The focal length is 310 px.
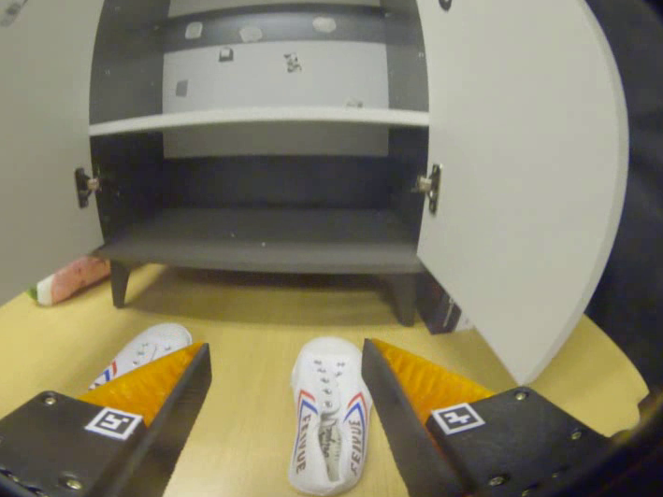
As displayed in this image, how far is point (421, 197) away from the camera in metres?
0.40

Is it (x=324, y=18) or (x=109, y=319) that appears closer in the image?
(x=109, y=319)

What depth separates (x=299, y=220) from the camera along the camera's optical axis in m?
0.51

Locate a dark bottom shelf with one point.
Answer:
(263, 239)

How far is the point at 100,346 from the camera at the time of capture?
304 millimetres

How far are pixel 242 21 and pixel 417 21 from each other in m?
0.40

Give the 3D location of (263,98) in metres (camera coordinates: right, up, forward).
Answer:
(-0.134, 0.357, 0.542)

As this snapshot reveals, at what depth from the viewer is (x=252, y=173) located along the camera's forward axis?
22.81 inches

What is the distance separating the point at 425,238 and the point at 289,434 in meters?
0.29

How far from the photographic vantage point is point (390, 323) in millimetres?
432

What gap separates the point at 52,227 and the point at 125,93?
12.40 inches

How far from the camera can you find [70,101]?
0.23 meters

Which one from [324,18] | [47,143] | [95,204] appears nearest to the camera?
[47,143]

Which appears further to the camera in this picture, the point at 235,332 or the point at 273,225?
the point at 273,225

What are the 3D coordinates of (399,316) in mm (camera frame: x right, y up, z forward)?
(104, -115, 430)

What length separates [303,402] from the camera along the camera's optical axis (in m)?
0.24

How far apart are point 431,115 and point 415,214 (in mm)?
172

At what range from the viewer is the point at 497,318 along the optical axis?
0.21 meters
